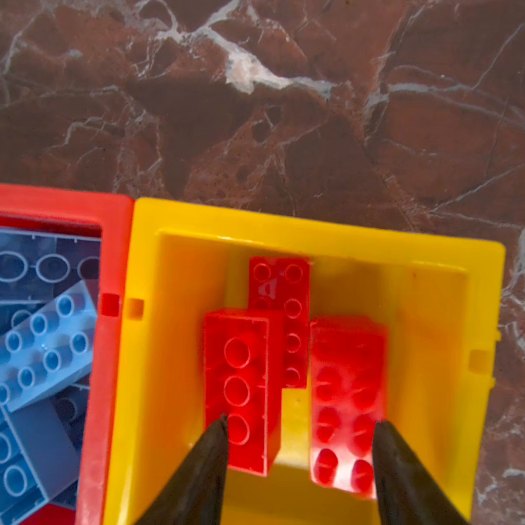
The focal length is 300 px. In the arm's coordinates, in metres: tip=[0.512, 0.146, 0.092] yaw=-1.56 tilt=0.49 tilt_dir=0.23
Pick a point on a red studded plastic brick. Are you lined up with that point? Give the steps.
Red studded plastic brick: at (241, 334)
Spot straight below the gripper: (304, 376)
Error right in the image ≈ -0.026 m
Error up in the image ≈ 0.022 m
Image right, in the arm's axes = (cos(yaw), sin(yaw)) = (cos(-1.56), sin(-1.56)) = (0.011, -1.000)
Image up, in the arm's axes = (-sin(yaw), cos(yaw)) = (1.000, 0.011)
Move = error right × image right + error up × image up = -0.026 × (0.011, -1.000) + 0.022 × (1.000, 0.011) = (0.022, 0.026) m
Target = tip + move = (0.512, 0.146) + (0.022, 0.026) = (0.534, 0.172) m
Length of the move = √(0.022² + 0.026²) = 0.034 m
Lined up (within 0.02 m)? 0.034 ≥ 0.02, so no
